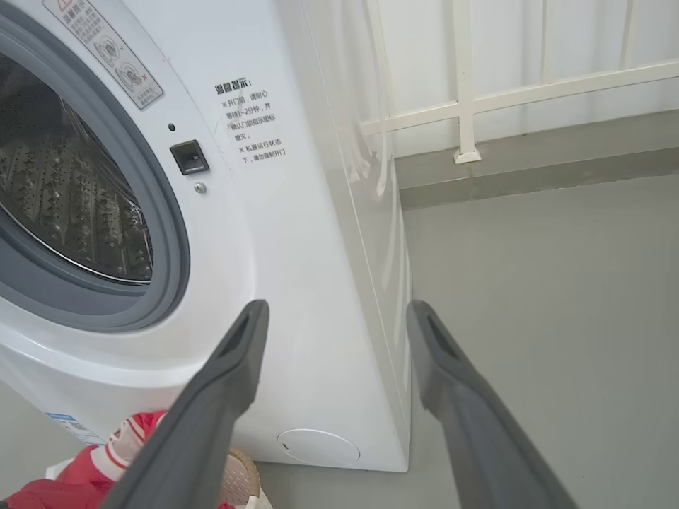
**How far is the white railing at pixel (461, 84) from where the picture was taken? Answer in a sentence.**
The white railing at pixel (461, 84) sits 86.2 cm from the camera.

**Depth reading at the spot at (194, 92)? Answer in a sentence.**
The z-distance from the camera to the spot at (194, 92) is 19.2 cm.

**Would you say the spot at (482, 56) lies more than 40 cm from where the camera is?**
yes

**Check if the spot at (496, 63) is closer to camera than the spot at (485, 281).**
no

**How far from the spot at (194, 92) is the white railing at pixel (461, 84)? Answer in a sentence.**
A string stretched from the white railing at pixel (461, 84) to the spot at (194, 92) would measure 84.2 cm.

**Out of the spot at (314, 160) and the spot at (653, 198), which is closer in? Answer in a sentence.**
Between the spot at (314, 160) and the spot at (653, 198), the one closer to the camera is the spot at (314, 160).

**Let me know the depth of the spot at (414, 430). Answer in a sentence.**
The camera is separated from the spot at (414, 430) by 49.9 cm.

